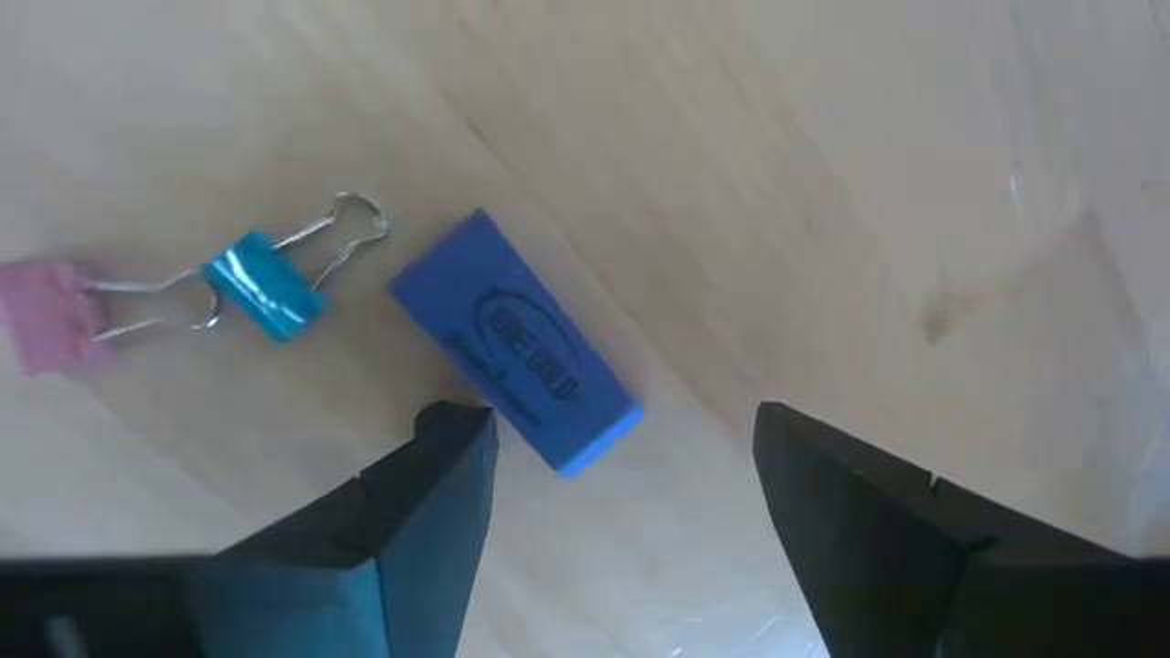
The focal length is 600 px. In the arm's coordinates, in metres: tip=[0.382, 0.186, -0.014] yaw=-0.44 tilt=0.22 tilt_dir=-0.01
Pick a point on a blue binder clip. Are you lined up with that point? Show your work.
Blue binder clip: at (275, 287)
Where the gripper would land: (644, 431)
Error right in the picture ≈ -0.056 m
Error up in the picture ≈ 0.031 m
Picture right, in the arm's axes = (cos(yaw), sin(yaw)) = (cos(-0.44), sin(-0.44)) = (0.905, -0.426)
Picture up, in the arm's axes = (-sin(yaw), cos(yaw)) = (0.426, 0.905)
Move = error right × picture right + error up × picture up = -0.056 × (0.905, -0.426) + 0.031 × (0.426, 0.905) = (-0.037, 0.052) m
New position = tip + move = (0.382, 0.186) + (-0.037, 0.052) = (0.345, 0.238) m
Length of the move = √((-0.037)² + 0.052²) = 0.064 m
Lined up (within 0.02 m)? 0.064 ≥ 0.02, so no
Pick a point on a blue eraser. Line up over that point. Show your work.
Blue eraser: at (518, 366)
Where the gripper would land: (644, 431)
Error right in the picture ≈ -0.022 m
Error up in the picture ≈ 0.017 m
Picture right, in the arm's axes = (cos(yaw), sin(yaw)) = (cos(-0.44), sin(-0.44)) = (0.905, -0.426)
Picture up, in the arm's axes = (-sin(yaw), cos(yaw)) = (0.426, 0.905)
Move = error right × picture right + error up × picture up = -0.022 × (0.905, -0.426) + 0.017 × (0.426, 0.905) = (-0.013, 0.025) m
New position = tip + move = (0.382, 0.186) + (-0.013, 0.025) = (0.369, 0.211) m
Length of the move = √((-0.013)² + 0.025²) = 0.028 m
Lined up already (within 0.02 m)? 0.028 ≥ 0.02, so no
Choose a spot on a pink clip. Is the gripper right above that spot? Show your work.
Pink clip: at (37, 315)
Where the gripper would land: (644, 431)
Error right in the picture ≈ -0.085 m
Error up in the picture ≈ 0.028 m
Picture right, in the arm's axes = (cos(yaw), sin(yaw)) = (cos(-0.44), sin(-0.44)) = (0.905, -0.426)
Picture up, in the arm's axes = (-sin(yaw), cos(yaw)) = (0.426, 0.905)
Move = error right × picture right + error up × picture up = -0.085 × (0.905, -0.426) + 0.028 × (0.426, 0.905) = (-0.065, 0.062) m
New position = tip + move = (0.382, 0.186) + (-0.065, 0.062) = (0.317, 0.248) m
Length of the move = √((-0.065)² + 0.062²) = 0.090 m
Lined up (within 0.02 m)? 0.090 ≥ 0.02, so no
